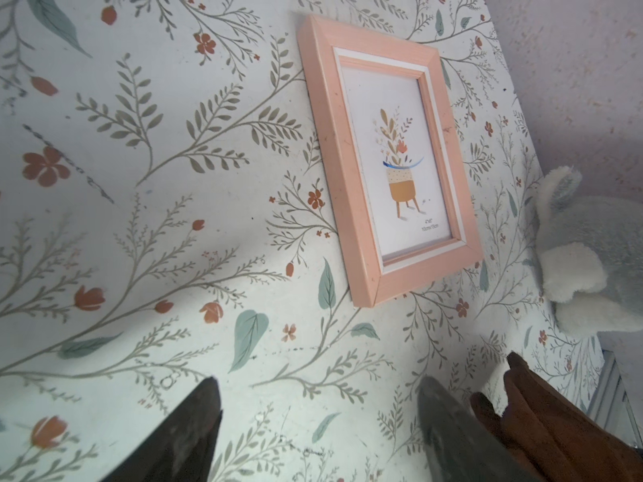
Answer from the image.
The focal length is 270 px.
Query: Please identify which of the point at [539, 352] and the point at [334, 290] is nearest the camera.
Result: the point at [334, 290]
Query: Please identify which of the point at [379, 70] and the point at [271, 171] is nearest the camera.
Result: the point at [271, 171]
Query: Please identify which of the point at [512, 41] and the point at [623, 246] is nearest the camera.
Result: the point at [623, 246]
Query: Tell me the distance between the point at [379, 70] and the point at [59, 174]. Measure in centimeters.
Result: 20.4 centimetres
